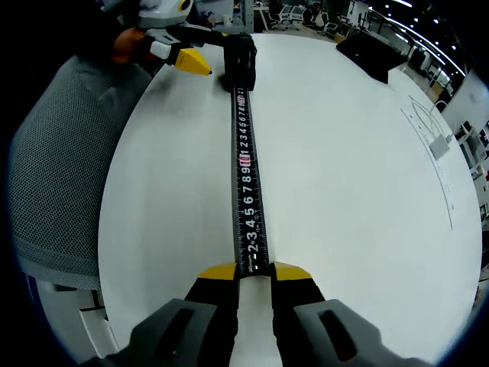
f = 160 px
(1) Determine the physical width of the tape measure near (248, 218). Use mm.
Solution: 24mm.
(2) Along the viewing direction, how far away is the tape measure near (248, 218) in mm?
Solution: 128mm.
